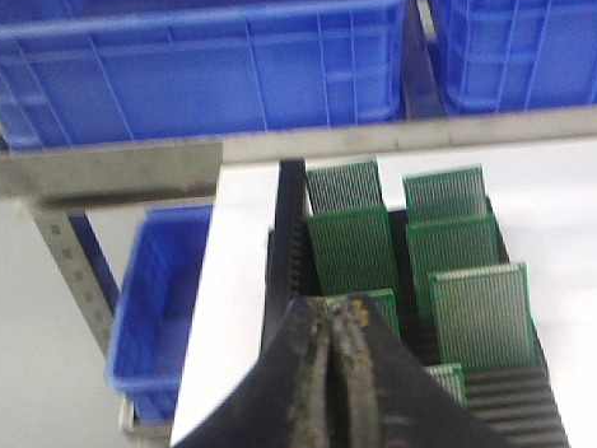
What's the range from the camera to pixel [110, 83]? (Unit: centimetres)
59.6 centimetres
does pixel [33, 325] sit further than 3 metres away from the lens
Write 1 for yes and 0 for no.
0
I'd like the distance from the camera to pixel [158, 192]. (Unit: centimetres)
70.9 centimetres
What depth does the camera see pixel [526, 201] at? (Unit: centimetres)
57.6 centimetres
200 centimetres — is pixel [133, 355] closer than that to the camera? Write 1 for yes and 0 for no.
1
